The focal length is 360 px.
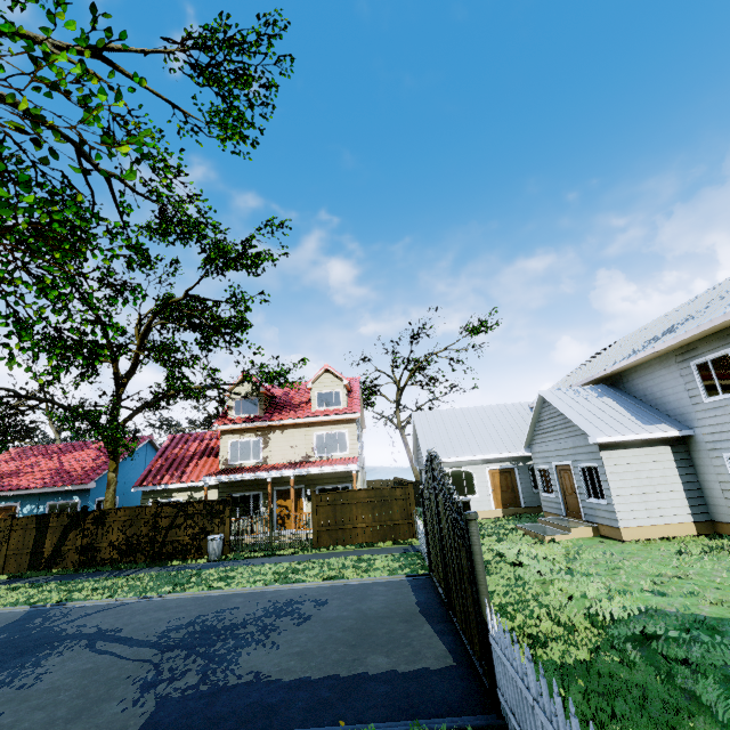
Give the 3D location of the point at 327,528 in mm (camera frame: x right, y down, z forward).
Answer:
(-1633, 7210, 16078)

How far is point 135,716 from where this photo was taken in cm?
531

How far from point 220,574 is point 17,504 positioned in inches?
686

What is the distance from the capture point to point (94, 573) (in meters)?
15.2

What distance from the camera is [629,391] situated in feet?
50.6

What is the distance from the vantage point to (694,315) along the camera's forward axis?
1334 centimetres

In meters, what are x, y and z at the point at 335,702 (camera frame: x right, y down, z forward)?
(-0.42, 4.85, 5.25)

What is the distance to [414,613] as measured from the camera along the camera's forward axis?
8.25m

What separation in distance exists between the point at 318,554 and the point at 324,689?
32.4 ft

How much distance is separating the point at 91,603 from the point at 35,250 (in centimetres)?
1096

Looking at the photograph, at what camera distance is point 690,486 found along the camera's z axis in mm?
12422

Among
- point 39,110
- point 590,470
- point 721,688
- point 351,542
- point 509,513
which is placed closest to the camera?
point 721,688

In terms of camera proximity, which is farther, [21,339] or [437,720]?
[21,339]

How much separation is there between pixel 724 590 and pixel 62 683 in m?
12.7

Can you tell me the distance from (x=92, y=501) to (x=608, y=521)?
2637 cm

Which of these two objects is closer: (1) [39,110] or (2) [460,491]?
(1) [39,110]

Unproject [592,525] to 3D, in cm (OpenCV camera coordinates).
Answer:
(845, 595, 1355)

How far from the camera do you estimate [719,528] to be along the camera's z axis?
11859 millimetres

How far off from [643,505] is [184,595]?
15231mm

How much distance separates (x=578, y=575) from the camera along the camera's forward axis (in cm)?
891

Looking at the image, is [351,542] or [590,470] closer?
[590,470]

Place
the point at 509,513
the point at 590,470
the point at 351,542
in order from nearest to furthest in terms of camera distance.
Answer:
the point at 590,470 < the point at 351,542 < the point at 509,513

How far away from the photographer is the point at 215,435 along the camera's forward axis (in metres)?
25.2
